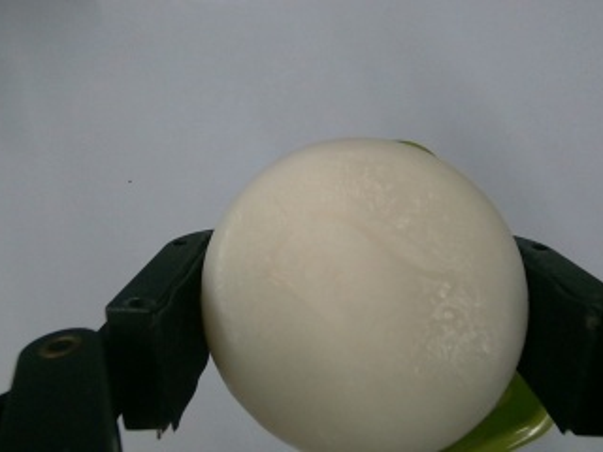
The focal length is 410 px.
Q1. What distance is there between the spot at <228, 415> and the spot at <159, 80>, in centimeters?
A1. 18.7

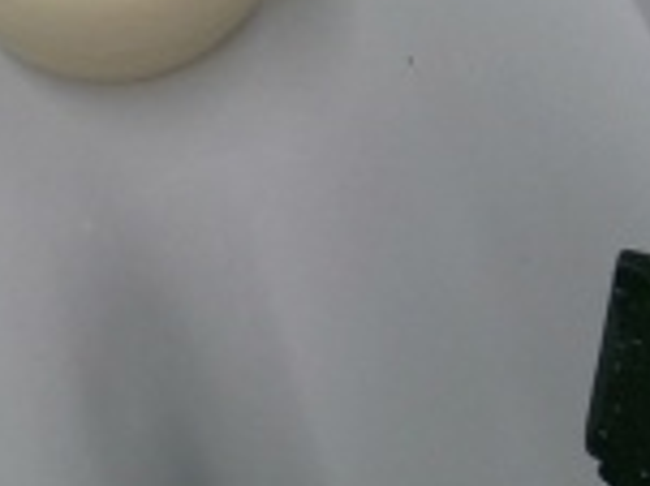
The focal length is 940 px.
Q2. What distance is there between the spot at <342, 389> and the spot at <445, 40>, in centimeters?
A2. 7.1

